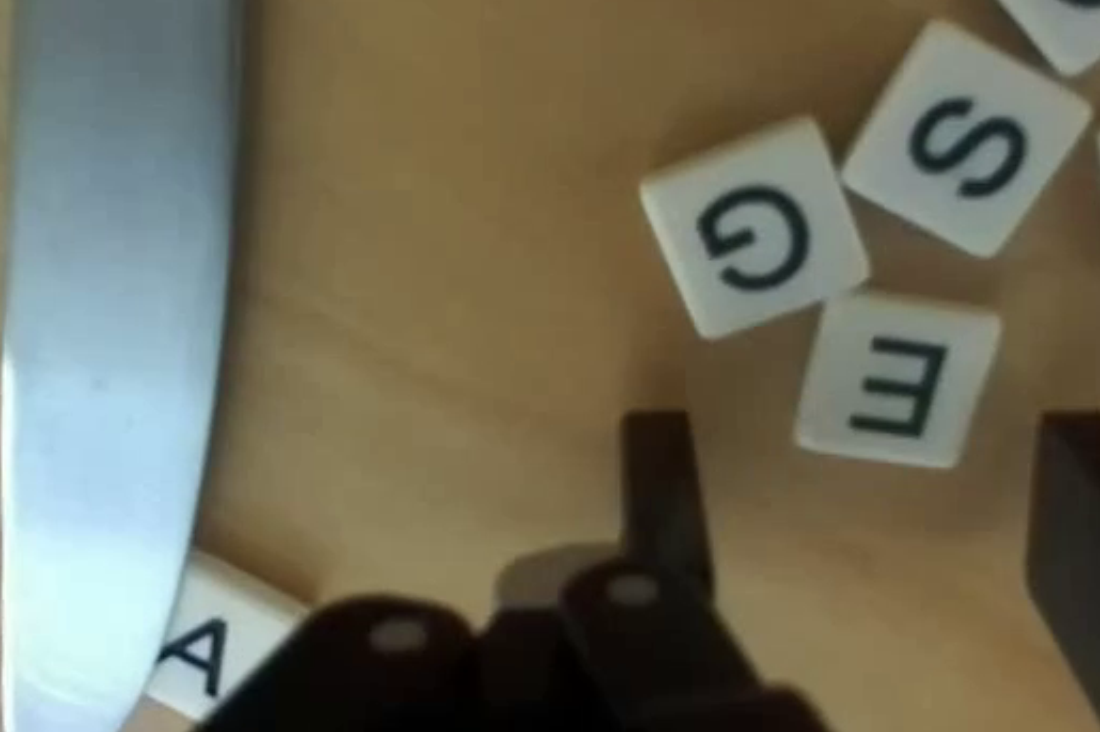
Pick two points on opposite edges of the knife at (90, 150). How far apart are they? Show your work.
Real size: about 2.1 cm
Edges: (11, 148), (235, 156)
Apparent size = sqrt((235 - 11)^2 + (156 - 148)^2) = 224 px
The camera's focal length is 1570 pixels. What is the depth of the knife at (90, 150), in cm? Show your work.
Depth = focal length * real size / apparent size = 1570 * 2.1 / 224 = 14.7 cm
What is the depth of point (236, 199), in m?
0.15
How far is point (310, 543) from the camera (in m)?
0.17
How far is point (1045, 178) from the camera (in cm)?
15.5
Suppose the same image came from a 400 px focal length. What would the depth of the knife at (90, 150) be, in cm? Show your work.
Depth = focal length * real size / apparent size = 400 * 2.1 / 224 = 3.8 cm
